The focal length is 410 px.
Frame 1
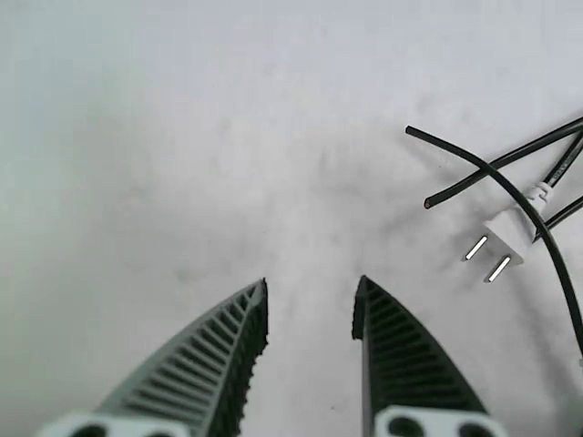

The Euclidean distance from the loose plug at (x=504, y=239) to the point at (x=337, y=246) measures 0.065 m.
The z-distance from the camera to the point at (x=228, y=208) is 0.181 m.
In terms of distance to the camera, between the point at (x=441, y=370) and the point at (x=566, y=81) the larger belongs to the point at (x=566, y=81).
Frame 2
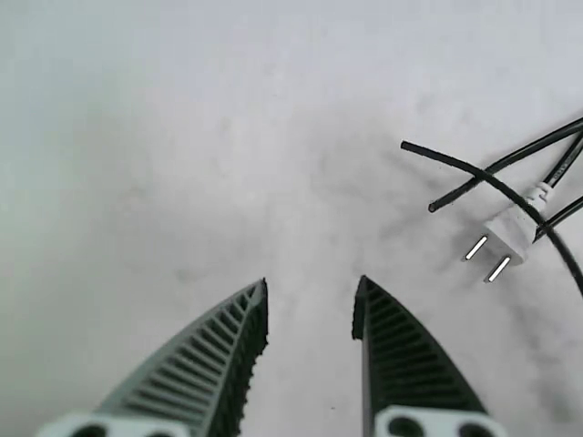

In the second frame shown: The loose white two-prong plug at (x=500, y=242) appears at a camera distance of 0.164 m.
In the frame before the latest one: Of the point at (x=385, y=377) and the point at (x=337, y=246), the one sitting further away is the point at (x=337, y=246).
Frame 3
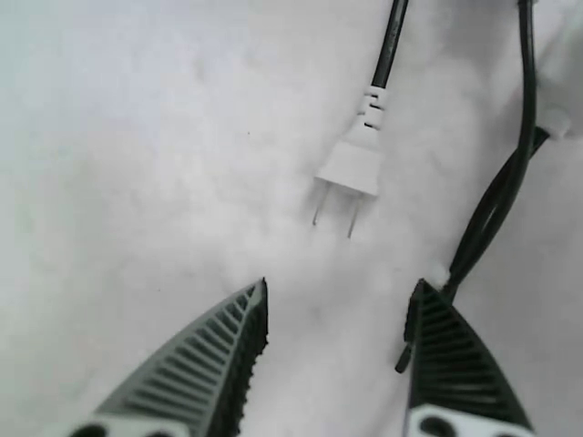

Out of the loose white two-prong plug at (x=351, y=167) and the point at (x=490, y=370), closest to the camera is the point at (x=490, y=370).
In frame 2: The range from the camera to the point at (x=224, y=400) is 0.087 m.
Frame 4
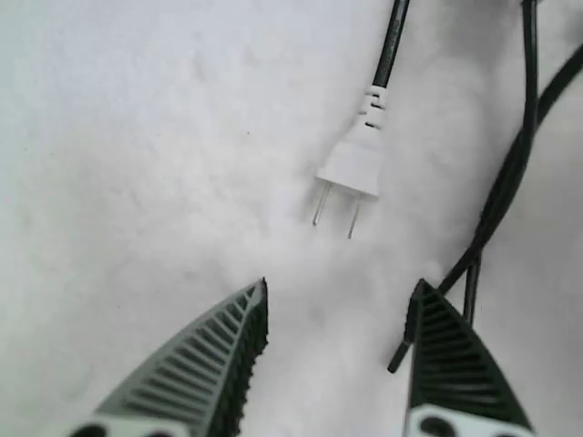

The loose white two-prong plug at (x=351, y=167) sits 0.131 m from the camera.
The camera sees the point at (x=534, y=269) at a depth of 0.127 m.
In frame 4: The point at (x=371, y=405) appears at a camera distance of 0.139 m.
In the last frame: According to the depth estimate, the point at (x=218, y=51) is 0.142 m from the camera.
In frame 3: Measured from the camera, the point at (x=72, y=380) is 0.160 m away.
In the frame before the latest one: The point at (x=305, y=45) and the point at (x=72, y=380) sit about 0.150 m from each other.
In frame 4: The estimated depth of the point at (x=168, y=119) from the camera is 0.147 m.
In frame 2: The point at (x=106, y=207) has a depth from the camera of 0.186 m.
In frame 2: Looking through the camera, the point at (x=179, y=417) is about 0.080 m away.
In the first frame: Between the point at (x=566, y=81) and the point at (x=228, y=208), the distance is 0.152 m.
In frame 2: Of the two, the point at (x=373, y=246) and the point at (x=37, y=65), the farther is the point at (x=37, y=65).
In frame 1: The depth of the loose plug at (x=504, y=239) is 0.164 m.
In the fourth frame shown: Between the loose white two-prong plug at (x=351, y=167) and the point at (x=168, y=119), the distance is 0.067 m.
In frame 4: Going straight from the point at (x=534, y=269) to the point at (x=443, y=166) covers 0.042 m.
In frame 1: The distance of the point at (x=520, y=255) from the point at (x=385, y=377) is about 0.101 m.
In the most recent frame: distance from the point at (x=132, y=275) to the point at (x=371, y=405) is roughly 0.095 m
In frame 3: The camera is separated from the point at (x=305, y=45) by 0.137 m.
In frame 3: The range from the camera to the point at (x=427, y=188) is 0.132 m.
